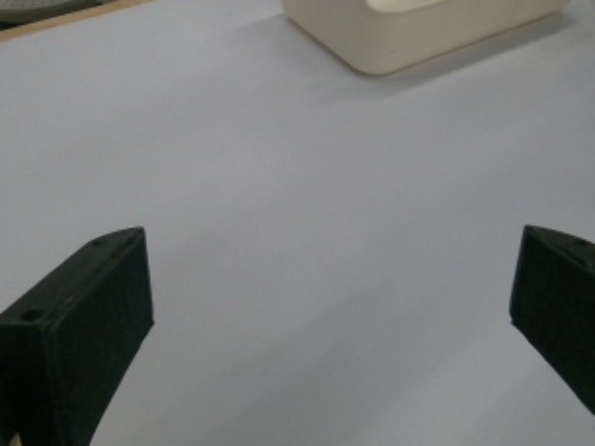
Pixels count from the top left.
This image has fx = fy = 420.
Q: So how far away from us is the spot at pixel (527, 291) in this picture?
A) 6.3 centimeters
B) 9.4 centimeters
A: B
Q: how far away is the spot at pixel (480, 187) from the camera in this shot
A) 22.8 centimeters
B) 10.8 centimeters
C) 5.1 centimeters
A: A
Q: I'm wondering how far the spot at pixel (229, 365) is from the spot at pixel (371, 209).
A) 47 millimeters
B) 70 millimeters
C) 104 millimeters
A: C
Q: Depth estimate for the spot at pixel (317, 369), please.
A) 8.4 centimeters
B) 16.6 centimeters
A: B
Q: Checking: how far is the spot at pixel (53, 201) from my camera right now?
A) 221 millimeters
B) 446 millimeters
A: A
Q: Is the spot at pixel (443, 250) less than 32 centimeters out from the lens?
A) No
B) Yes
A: B
